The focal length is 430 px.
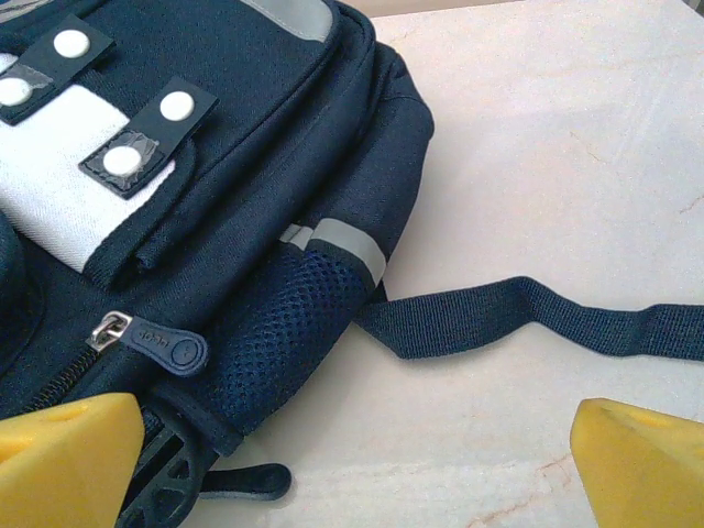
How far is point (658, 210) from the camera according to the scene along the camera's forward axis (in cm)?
21.1

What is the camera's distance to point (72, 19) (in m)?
0.20

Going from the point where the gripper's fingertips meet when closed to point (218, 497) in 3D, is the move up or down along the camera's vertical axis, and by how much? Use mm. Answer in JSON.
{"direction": "down", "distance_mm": 48}

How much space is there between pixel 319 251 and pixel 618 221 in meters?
0.15

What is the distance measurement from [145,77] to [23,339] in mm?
134

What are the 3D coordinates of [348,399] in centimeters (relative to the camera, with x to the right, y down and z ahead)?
(0.0, 5.3, 16.7)

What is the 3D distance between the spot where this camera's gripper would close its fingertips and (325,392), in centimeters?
7.9

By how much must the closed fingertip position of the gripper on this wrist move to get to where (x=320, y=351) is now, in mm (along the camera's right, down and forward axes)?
(-12, -2, 61)

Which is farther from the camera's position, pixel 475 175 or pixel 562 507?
pixel 475 175

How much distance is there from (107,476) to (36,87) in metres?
0.18

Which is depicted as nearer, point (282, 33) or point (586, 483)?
point (586, 483)

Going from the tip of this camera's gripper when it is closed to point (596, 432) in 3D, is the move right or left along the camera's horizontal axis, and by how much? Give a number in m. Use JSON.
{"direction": "right", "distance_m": 0.048}

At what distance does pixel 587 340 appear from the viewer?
0.17 m

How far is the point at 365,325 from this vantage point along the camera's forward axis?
0.588 ft

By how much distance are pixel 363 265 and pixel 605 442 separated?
10.0 cm

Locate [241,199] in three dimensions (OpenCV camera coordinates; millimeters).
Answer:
(-45, -26, 180)

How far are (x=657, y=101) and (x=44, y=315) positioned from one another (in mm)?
343

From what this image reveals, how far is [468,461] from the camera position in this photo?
0.488 feet

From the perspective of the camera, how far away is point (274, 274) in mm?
168

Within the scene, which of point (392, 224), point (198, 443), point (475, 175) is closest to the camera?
point (198, 443)

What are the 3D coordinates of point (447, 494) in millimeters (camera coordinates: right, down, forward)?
(33, 78, 143)

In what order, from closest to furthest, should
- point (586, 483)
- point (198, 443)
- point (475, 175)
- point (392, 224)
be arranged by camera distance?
point (586, 483)
point (198, 443)
point (392, 224)
point (475, 175)

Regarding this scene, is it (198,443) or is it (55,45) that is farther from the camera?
(55,45)

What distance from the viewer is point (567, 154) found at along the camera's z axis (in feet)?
0.80

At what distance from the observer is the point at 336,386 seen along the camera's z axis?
171 millimetres

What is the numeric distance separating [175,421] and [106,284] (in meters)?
0.06

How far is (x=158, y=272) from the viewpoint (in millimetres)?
163
